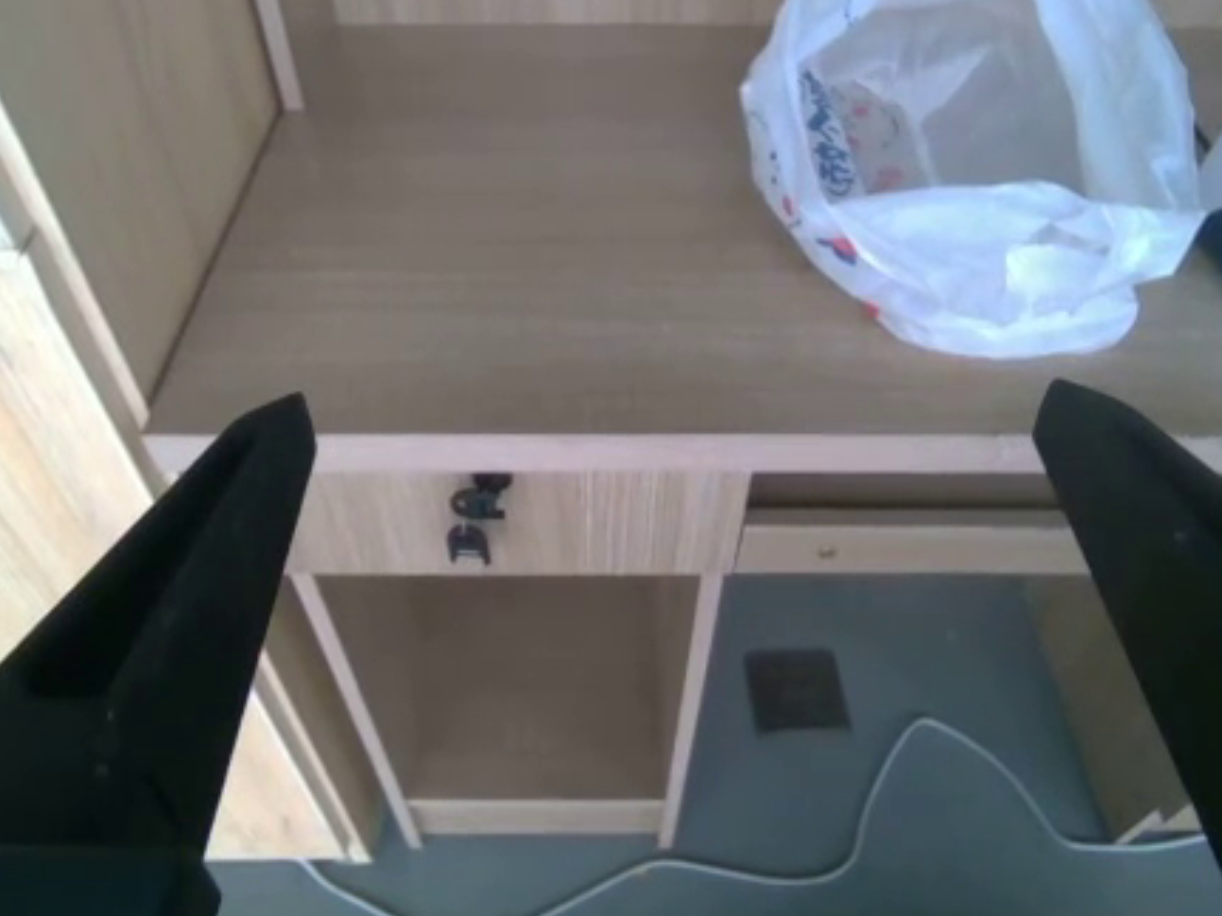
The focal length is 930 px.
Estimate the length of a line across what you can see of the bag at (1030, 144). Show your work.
Real size ≈ 23.3 cm
Edge pixels: (752, 144), (1192, 144)
Apparent size = 1192 − 752 = 440 px
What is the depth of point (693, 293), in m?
0.546
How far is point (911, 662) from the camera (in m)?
1.154
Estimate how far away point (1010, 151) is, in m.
0.598
